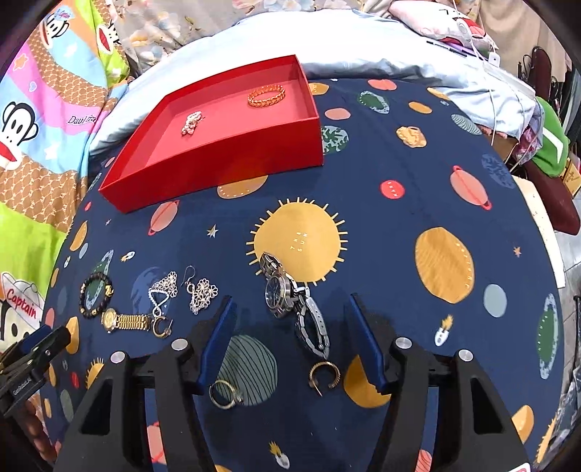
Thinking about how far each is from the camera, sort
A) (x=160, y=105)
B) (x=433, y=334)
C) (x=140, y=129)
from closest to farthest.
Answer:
(x=433, y=334)
(x=140, y=129)
(x=160, y=105)

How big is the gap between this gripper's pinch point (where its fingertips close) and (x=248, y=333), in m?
0.036

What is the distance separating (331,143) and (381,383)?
0.203m

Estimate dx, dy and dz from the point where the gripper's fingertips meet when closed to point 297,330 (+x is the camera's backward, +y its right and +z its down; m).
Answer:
(0.002, 0.003, 0.015)

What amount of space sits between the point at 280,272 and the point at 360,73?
1.178ft

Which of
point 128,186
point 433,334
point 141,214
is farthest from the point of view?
point 141,214

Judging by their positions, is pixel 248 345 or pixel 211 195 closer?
pixel 248 345

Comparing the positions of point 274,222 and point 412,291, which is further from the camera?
point 274,222

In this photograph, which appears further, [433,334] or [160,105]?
[160,105]

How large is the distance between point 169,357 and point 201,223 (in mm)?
135

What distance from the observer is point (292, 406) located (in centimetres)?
10.8

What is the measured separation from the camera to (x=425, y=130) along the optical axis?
0.199 m

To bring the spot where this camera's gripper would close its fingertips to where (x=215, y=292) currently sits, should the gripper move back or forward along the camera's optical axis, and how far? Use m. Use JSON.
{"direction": "forward", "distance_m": 0.021}

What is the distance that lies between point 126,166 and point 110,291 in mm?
160

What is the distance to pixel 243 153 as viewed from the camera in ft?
0.554

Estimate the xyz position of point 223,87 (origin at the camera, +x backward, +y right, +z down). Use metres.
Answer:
(-0.298, -0.115, -0.264)

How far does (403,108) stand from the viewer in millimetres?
226

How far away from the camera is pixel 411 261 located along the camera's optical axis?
0.447 ft

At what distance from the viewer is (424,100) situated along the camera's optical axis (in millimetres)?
236

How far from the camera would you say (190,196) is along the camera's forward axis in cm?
20.1

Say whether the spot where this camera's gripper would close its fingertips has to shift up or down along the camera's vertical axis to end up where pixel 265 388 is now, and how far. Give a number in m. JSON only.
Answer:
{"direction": "down", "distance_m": 0.051}

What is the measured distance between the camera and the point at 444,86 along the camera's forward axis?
0.874ft

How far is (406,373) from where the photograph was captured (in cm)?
5.8

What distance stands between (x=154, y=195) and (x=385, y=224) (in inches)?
8.54

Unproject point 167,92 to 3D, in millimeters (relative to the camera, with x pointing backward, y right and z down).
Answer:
(-335, -259, -317)

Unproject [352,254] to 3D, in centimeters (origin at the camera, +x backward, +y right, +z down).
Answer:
(-14.6, 4.0, 0.6)

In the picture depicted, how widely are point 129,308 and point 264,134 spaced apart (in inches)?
7.37
